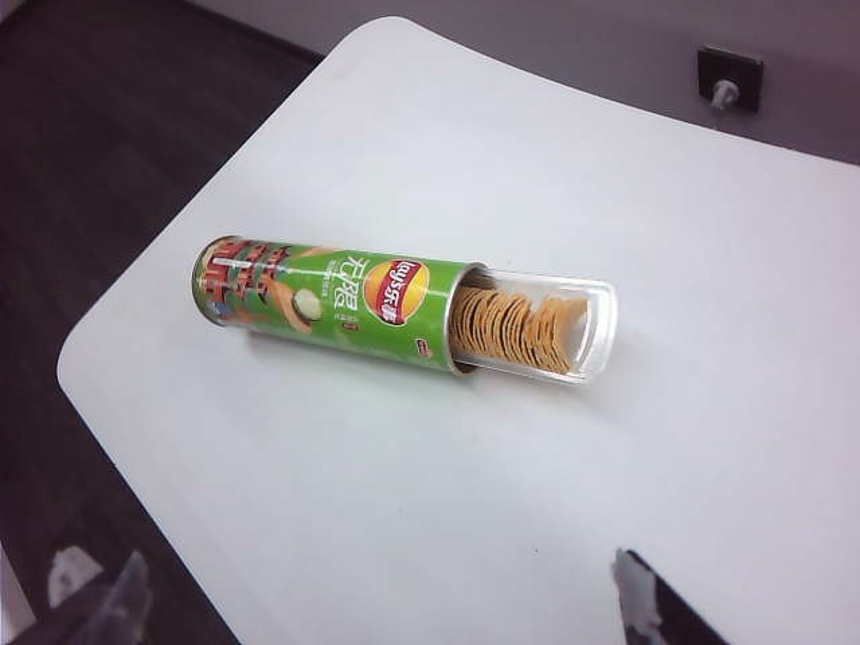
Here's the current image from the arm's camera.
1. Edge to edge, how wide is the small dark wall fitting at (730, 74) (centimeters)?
8.7 centimeters
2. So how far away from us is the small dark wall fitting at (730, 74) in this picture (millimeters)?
837 millimeters
